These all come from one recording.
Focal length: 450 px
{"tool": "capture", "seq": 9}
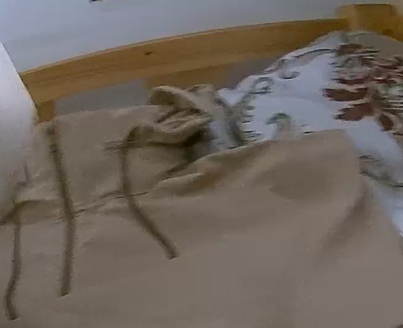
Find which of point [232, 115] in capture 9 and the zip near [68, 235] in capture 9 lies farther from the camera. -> point [232, 115] in capture 9
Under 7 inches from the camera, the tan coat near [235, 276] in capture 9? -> no
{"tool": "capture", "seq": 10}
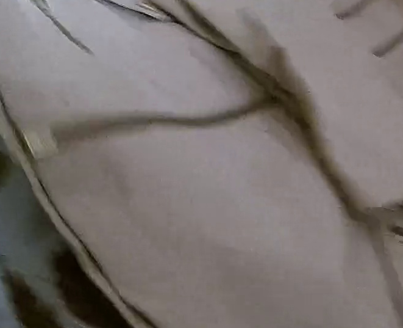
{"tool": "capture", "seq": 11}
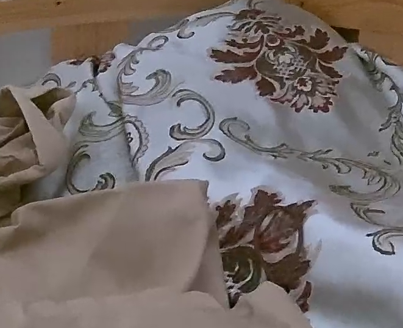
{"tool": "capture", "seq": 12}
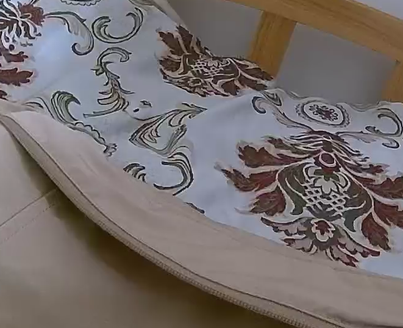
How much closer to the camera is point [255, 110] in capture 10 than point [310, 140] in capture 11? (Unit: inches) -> 4.6 inches
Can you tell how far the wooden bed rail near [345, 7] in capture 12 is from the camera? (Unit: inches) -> roughly 21.4 inches
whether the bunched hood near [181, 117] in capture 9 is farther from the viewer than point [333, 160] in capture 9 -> yes
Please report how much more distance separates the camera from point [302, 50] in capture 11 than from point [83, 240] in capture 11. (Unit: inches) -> roughly 8.1 inches
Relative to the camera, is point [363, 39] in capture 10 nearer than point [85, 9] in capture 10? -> no
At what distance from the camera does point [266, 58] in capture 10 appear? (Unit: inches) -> roughly 11.3 inches
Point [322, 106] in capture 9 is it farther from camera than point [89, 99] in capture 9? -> no
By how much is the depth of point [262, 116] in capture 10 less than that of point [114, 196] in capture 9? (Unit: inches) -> 6.3 inches
